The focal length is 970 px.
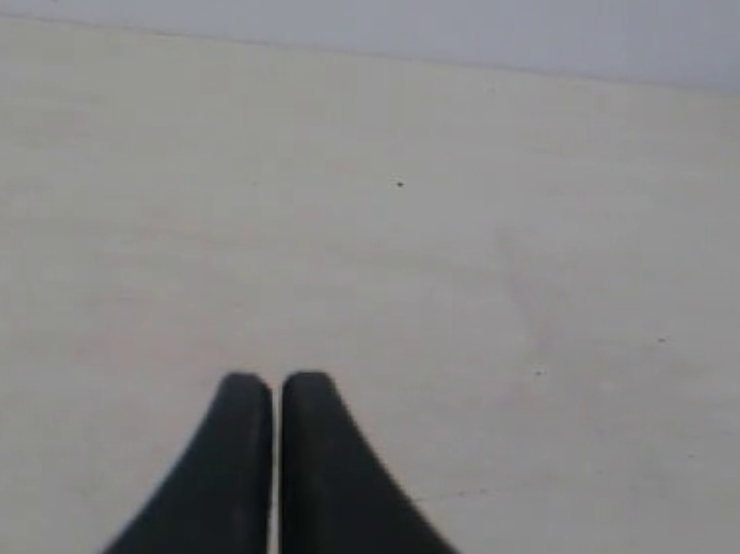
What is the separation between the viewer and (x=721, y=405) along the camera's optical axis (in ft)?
1.449

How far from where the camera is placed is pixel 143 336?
415 mm

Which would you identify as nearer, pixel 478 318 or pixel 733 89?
pixel 478 318

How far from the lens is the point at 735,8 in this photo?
680 millimetres

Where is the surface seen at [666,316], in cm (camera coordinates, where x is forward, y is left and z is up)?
(49.0, -14.2, -1.8)

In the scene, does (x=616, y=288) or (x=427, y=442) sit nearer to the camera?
(x=427, y=442)

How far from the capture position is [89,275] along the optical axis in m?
0.443

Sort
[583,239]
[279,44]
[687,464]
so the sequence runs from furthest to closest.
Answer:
[279,44] > [583,239] > [687,464]

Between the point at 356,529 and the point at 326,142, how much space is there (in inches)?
19.92

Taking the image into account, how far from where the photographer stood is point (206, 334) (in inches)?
16.66

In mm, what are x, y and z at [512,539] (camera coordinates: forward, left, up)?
(365, -50, -92)

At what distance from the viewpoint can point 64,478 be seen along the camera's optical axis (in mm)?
351

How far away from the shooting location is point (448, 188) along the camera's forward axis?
558mm

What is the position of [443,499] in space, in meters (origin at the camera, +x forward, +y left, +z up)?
(0.373, -0.026, -0.081)

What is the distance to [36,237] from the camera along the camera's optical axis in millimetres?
460

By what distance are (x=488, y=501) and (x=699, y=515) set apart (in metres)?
0.080

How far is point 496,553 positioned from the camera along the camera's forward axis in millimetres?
358

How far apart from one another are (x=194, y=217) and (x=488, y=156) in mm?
197

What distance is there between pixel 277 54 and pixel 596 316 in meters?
0.314

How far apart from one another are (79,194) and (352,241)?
0.472 ft

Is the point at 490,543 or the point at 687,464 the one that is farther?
the point at 687,464

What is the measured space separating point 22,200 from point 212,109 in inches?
5.92

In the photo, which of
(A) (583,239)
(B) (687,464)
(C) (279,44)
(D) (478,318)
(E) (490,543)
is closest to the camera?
(E) (490,543)
